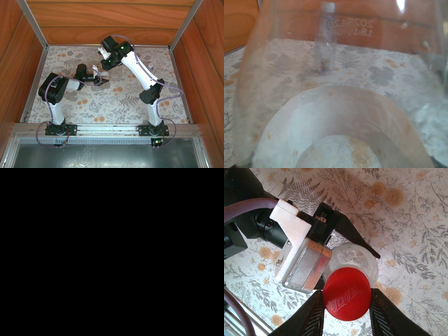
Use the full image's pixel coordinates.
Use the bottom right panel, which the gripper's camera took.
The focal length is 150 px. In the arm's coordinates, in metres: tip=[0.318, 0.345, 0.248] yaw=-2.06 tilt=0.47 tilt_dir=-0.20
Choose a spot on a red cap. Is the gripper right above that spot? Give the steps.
Red cap: at (346, 294)
Spot straight below the gripper: (347, 296)
Gap right in the picture ≈ 0.000 m
Gap up in the picture ≈ 0.004 m
Picture right, in the arm's axes = (cos(yaw), sin(yaw)) = (cos(-2.06), sin(-2.06)) = (-0.470, -0.883)
Picture up, in the arm's axes = (-sin(yaw), cos(yaw)) = (0.883, -0.470)
Move = gap right × picture right + gap up × picture up = 0.000 × (-0.470, -0.883) + 0.004 × (0.883, -0.470) = (0.004, -0.002) m
Goal = tip + move = (0.318, 0.345) + (0.004, -0.002) = (0.322, 0.343) m
Length of the move = √(0.004² + (-0.002)²) = 0.004 m
Lined up (within 0.02 m)? 0.004 < 0.02, so yes
